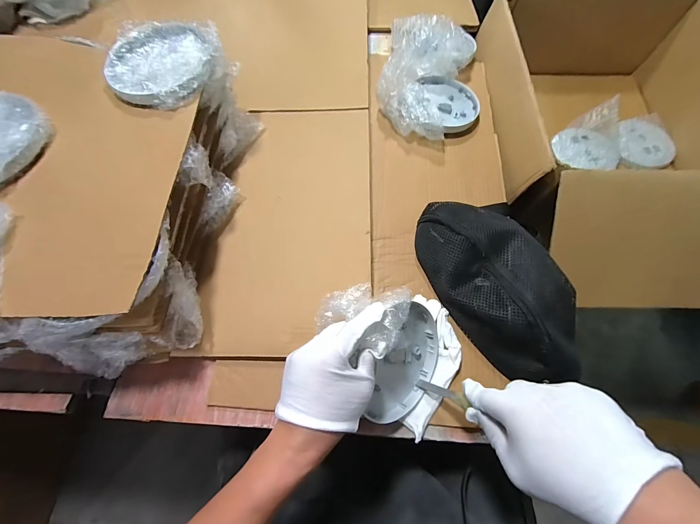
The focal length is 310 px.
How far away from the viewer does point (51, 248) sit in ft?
1.152

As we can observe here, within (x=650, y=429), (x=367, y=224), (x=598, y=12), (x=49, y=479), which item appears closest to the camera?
(x=367, y=224)

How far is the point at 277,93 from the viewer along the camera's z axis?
22.48 inches

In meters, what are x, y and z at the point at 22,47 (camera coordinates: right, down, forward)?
(-0.495, -0.325, 0.464)

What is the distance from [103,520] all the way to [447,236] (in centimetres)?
119.2

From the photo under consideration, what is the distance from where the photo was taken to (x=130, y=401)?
1.213 ft

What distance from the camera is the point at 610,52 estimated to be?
0.731 metres

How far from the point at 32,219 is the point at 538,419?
1.708 feet

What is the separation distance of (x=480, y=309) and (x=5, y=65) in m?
0.776

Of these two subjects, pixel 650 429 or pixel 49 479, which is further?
pixel 650 429

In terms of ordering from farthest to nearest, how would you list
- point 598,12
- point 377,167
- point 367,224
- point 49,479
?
point 49,479
point 598,12
point 377,167
point 367,224

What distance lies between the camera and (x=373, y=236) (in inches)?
18.36

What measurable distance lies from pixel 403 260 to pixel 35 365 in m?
0.479

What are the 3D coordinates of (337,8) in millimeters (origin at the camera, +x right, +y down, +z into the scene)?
(-25, -531, 642)

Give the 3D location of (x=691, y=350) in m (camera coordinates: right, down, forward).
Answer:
(1.137, 0.295, 1.023)

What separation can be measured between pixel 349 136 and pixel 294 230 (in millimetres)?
190

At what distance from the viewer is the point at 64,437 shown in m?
0.819

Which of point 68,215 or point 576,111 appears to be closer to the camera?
point 68,215

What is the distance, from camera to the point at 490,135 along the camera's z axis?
0.558m

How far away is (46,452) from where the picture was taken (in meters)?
0.785

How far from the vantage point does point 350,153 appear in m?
0.505

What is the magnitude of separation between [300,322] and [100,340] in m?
0.223

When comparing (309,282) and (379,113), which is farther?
(379,113)
